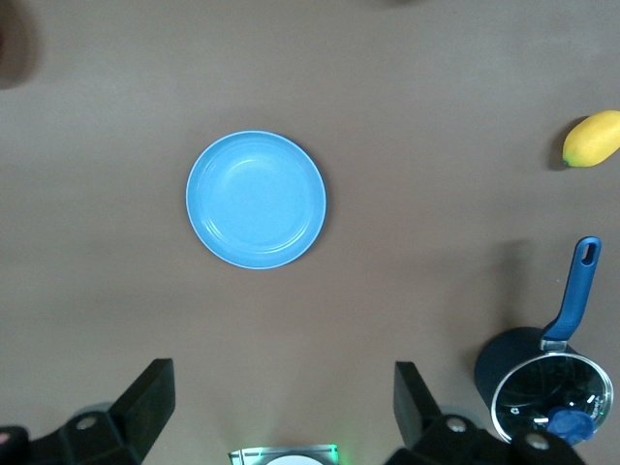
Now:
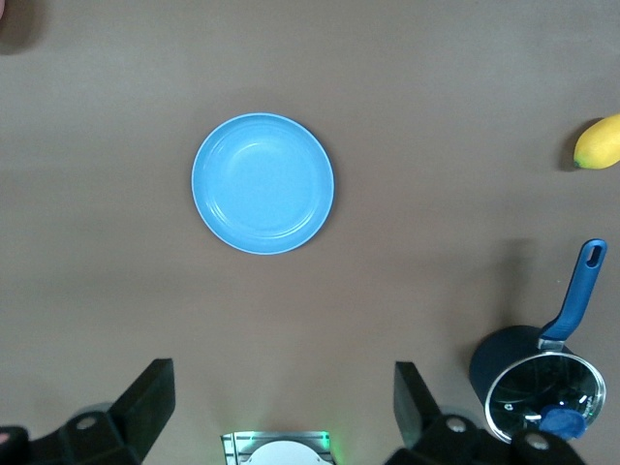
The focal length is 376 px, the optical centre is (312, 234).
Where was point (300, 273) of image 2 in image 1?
[298, 286]
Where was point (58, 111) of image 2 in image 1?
[55, 140]
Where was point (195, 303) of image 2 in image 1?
[196, 321]
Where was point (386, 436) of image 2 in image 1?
[394, 446]
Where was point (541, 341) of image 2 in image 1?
[543, 342]
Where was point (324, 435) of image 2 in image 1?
[332, 448]
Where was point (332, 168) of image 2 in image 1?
[323, 180]
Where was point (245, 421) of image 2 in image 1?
[252, 438]
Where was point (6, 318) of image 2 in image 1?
[11, 344]
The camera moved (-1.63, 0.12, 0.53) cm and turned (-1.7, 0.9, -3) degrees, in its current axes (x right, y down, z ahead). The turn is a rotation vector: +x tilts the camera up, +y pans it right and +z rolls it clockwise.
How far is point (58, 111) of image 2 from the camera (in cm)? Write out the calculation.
Match in image 1: (55, 140)
Lens distortion: small
Without the rotation = (55, 140) rotated by (1.7, -0.9, 3) degrees = (50, 113)
Parallax in x = 50 - 58 = -8 px, too small to triangulate
Depth by eye ≈ 52.4 cm
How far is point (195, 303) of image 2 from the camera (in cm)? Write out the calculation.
Match in image 1: (196, 321)
Lens distortion: small
Without the rotation = (196, 321) rotated by (1.7, -0.9, 3) degrees = (186, 303)
Parallax in x = 186 - 195 = -9 px, too small to triangulate
Depth by eye ≈ 60.9 cm
